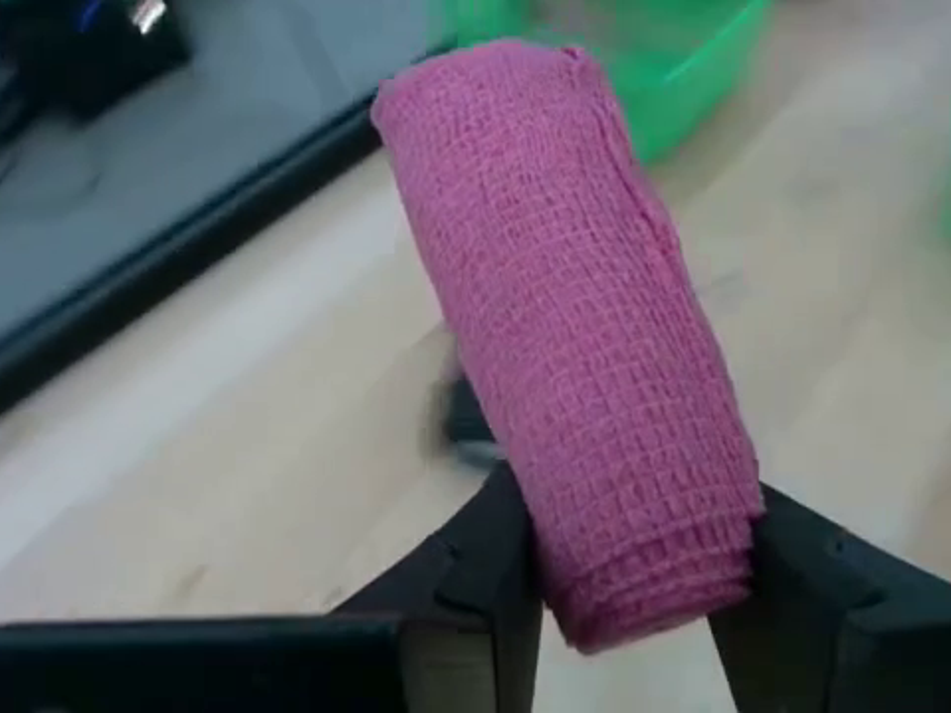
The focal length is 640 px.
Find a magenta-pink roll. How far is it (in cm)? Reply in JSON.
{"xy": [583, 377], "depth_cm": 8.6}
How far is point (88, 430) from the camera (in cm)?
25.8
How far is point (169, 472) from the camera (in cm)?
24.4
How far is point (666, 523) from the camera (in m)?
0.08
